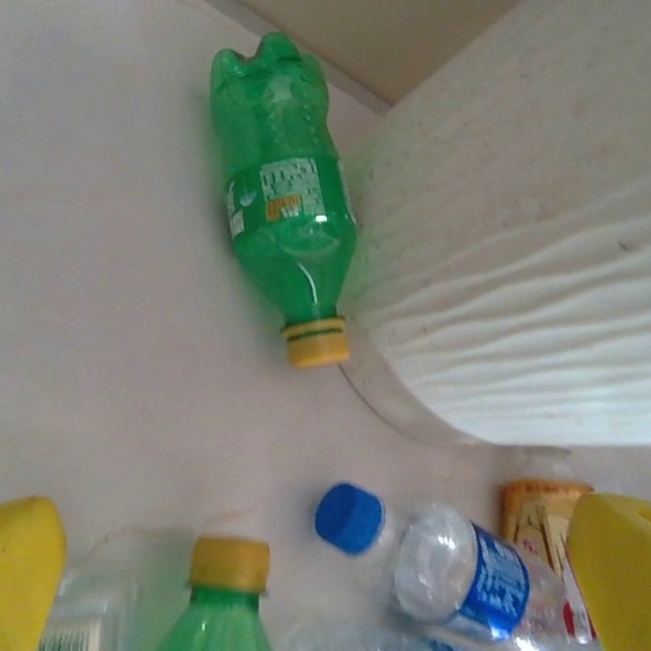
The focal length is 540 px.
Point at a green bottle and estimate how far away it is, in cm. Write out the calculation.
Location: (288, 206)
Opposite edges: (256, 52), (322, 364)
Apparent span = √((322 - 256)² + (364 - 52)²) = 319 px
Real span ≈ 15.3 cm
Depth = focal length × real span / apparent span = 540 × 15.3 / 319 = 25.9 cm
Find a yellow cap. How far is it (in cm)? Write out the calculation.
Location: (233, 563)
Opposite edges: (192, 559), (268, 567)
Apparent span = √((268 - 192)² + (567 - 559)²) = 76 px
Real span ≈ 2.8 cm
Depth = focal length × real span / apparent span = 540 × 2.8 / 76 = 19.9 cm
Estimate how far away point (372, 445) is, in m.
0.309
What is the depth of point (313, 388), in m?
0.291
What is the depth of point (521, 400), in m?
0.256
